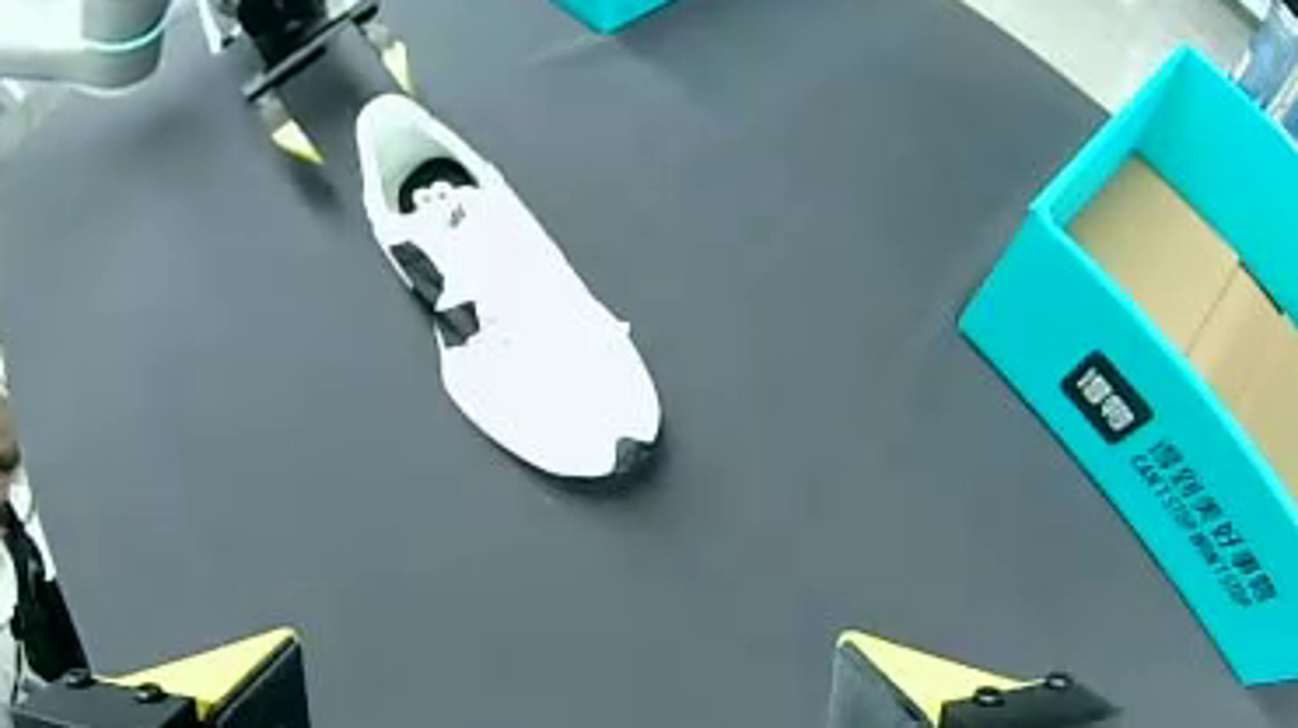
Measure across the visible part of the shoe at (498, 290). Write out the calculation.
Real size ≈ 9.5 cm
Edge pixels: (439, 340), (554, 244)
Size in pixels = √((554 - 439)² + (340 - 244)²) = 150 px
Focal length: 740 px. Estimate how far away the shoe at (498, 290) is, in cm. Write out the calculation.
Depth = focal length × real size / size in pixels = 740 × 9.5 / 150 = 46.9 cm
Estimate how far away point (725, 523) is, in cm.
43.7
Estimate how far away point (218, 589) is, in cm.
45.9
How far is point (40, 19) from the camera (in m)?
0.512
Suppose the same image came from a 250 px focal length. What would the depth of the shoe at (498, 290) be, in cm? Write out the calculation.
Depth = focal length × real size / size in pixels = 250 × 9.5 / 150 = 15.8 cm
